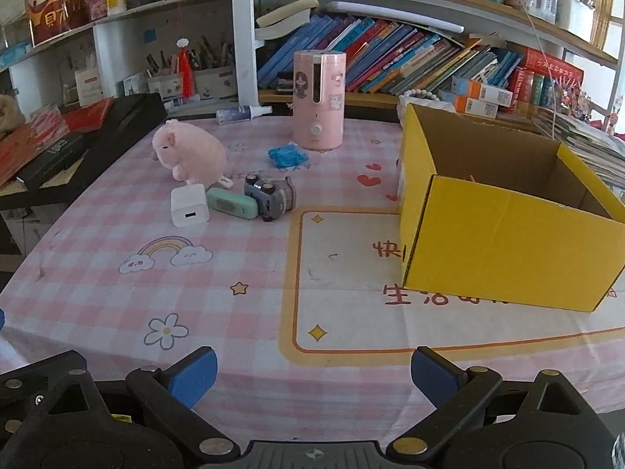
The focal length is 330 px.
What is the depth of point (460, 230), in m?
0.24
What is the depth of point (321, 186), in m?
0.43
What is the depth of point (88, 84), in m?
0.67
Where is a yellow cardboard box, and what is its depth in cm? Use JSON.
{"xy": [504, 214], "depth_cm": 22.3}
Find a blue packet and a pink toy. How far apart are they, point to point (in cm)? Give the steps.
Blue packet: pixel (286, 156), depth ≈ 46.7 cm
Pink toy: pixel (195, 155), depth ≈ 38.5 cm
Offset across the image ≈ 11.2 cm
Depth offset = 46.7 − 38.5 = 8.2 cm
Total distance = √(offset across the image² + depth offset²) = √(11.2² + 8.2²) = 13.9 cm
